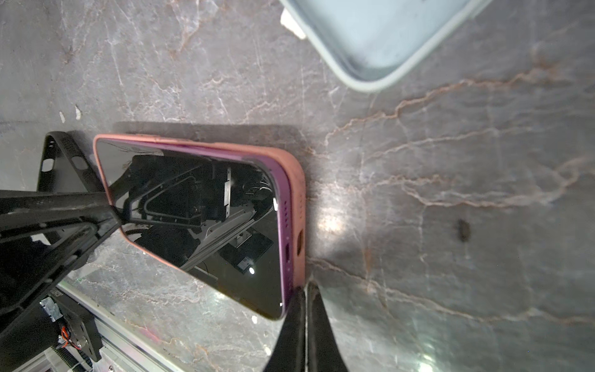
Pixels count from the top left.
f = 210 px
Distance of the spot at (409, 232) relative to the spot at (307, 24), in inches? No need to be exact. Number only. 3
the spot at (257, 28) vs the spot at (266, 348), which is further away spot at (266, 348)
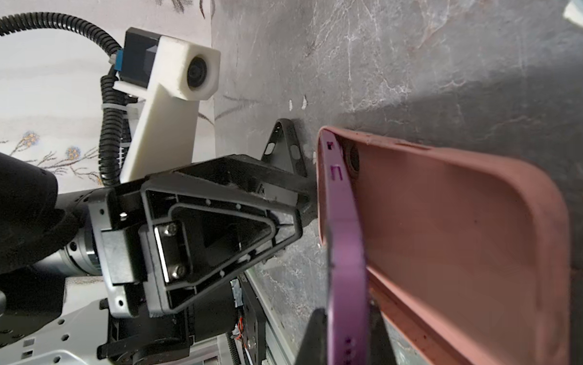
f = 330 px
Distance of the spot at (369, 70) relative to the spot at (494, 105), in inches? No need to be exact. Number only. 3
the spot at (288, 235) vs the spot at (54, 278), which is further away spot at (54, 278)
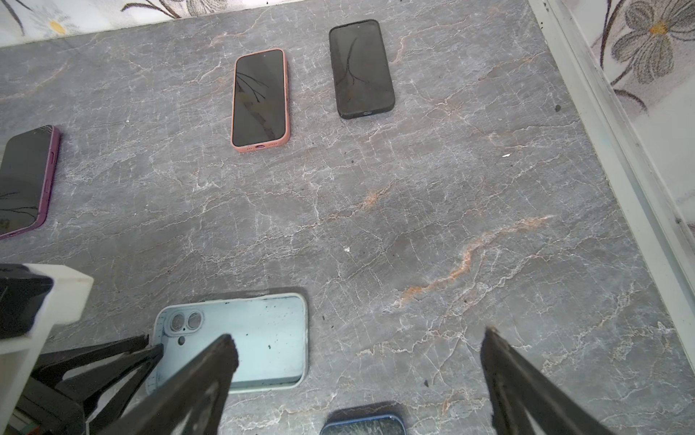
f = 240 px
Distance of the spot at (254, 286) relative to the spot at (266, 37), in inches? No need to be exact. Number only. 14
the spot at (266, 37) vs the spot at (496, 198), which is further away spot at (266, 37)
